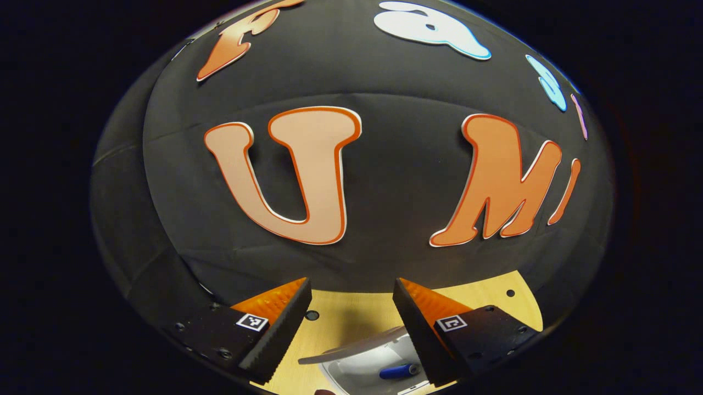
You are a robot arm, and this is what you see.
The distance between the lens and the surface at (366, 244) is 36.4 cm.
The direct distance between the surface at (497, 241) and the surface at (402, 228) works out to 32.3 cm.
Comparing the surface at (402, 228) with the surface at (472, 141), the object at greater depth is the surface at (402, 228).
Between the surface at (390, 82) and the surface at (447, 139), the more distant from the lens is the surface at (447, 139).
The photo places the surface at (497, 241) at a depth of 35.8 cm.
